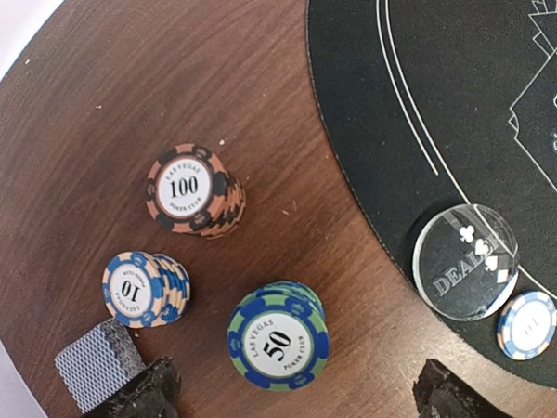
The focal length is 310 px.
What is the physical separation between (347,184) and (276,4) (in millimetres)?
137

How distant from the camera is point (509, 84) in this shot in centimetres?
15.0

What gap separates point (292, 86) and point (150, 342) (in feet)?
0.58

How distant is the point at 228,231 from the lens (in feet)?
0.55

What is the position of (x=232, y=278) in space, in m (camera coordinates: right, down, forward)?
(-0.025, 0.038, 0.167)

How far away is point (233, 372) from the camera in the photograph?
0.16m

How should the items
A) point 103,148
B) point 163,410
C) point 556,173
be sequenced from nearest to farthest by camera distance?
1. point 163,410
2. point 556,173
3. point 103,148

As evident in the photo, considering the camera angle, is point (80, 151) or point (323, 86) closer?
point (323, 86)

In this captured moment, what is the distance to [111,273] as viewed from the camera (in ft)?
0.49

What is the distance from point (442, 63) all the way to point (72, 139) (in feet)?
0.86

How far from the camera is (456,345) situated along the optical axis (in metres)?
0.14

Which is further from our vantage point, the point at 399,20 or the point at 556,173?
the point at 399,20

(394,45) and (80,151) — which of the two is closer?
(394,45)

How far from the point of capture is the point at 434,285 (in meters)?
0.14

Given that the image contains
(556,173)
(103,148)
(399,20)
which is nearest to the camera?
(556,173)

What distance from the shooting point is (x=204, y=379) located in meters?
0.16

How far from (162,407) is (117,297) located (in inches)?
3.33

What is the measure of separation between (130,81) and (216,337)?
0.603 feet

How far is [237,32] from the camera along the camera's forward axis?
18.8cm

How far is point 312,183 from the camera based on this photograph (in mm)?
166

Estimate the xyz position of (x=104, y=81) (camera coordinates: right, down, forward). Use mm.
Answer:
(-135, -99, 204)

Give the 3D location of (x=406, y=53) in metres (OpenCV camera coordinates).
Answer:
(0.076, -0.096, 0.164)

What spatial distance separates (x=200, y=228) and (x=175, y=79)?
11.7 centimetres
